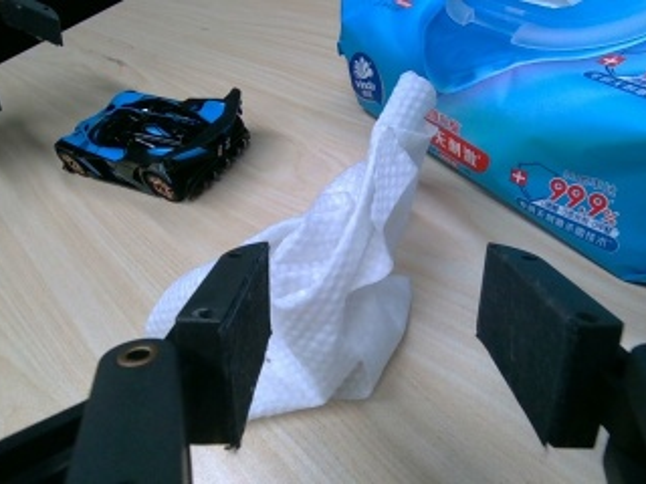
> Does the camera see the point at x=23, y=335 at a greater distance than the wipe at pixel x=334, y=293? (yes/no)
Yes
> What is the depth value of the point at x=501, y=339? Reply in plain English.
91 millimetres.
